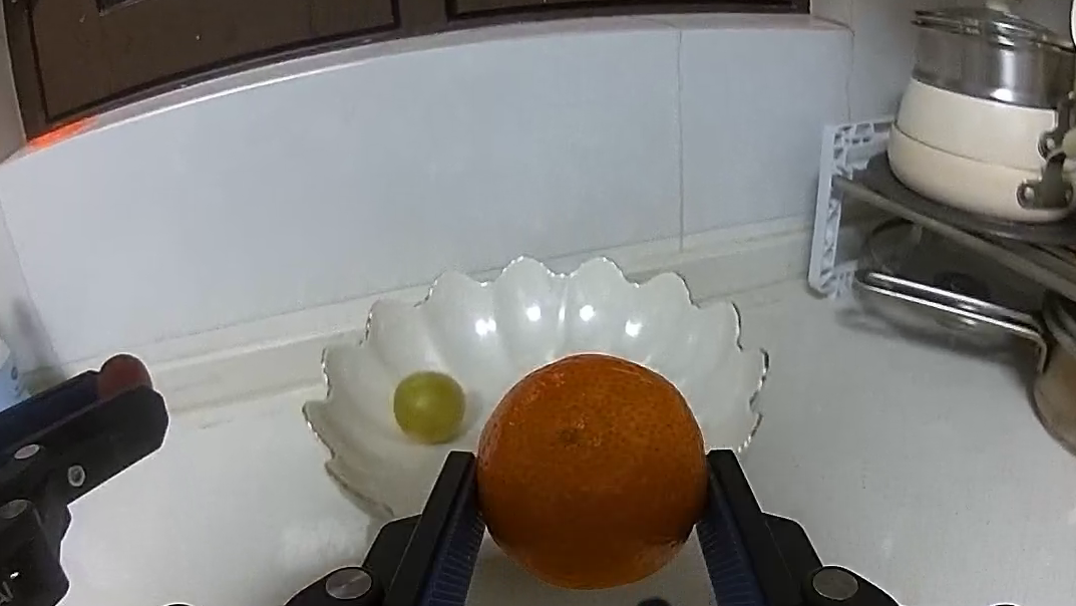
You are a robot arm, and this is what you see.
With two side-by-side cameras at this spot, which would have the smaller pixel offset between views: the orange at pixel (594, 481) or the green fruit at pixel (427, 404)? The green fruit.
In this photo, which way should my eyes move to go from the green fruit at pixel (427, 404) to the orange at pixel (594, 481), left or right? Right.
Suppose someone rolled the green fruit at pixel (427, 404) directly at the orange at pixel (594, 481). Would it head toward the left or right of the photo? Right.
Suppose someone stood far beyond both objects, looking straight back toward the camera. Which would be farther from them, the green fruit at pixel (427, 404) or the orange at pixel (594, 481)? The orange.
